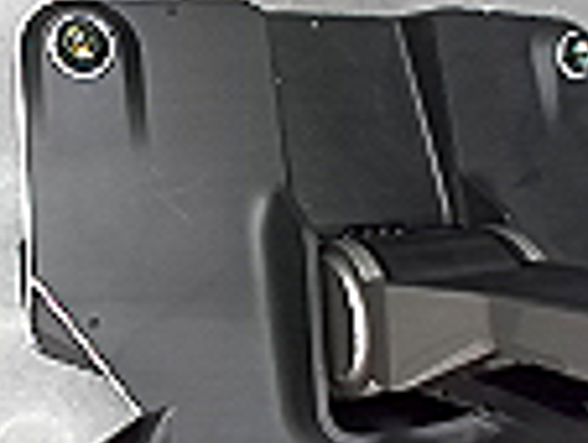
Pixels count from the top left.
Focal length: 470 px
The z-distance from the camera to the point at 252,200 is 42 centimeters.
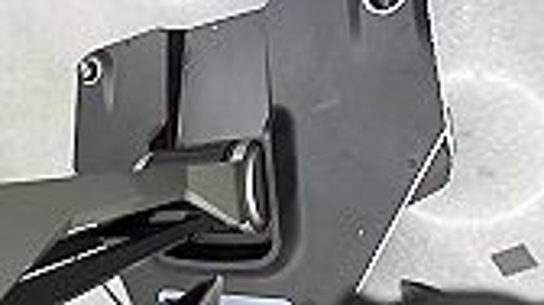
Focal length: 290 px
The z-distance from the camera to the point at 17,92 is 105 centimeters.
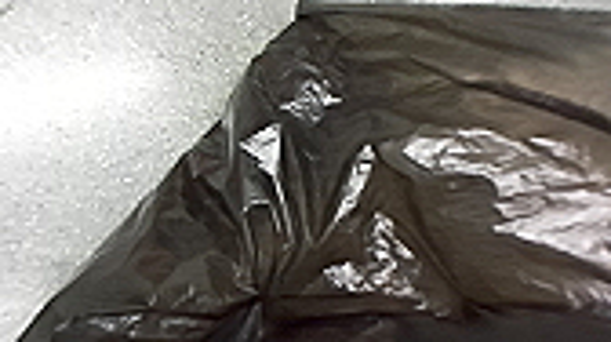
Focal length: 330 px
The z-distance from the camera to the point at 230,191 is 14 centimeters.
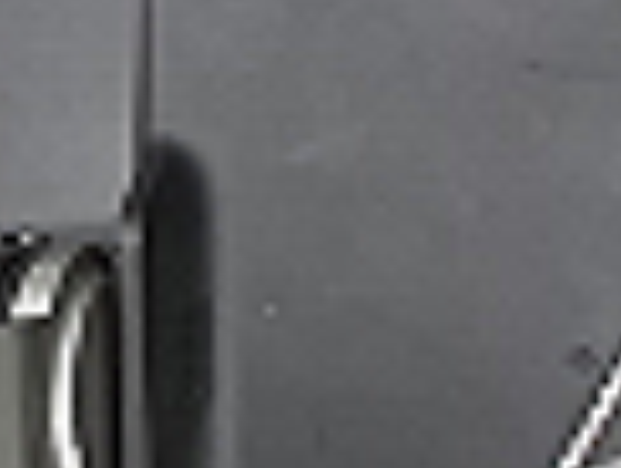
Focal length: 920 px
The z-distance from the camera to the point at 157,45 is 44 centimeters.
